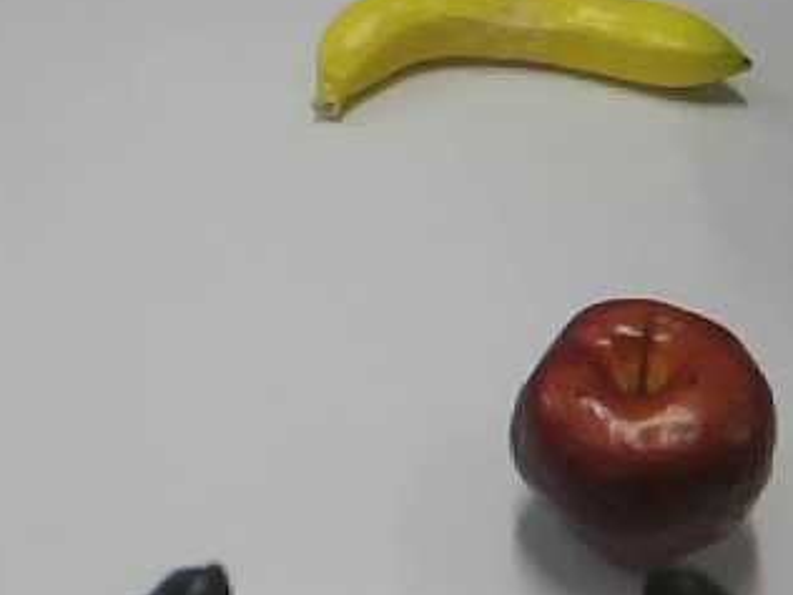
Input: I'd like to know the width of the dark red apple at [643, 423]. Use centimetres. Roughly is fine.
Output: 7
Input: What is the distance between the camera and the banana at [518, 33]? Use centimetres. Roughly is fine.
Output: 51
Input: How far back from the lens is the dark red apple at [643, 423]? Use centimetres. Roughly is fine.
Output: 32
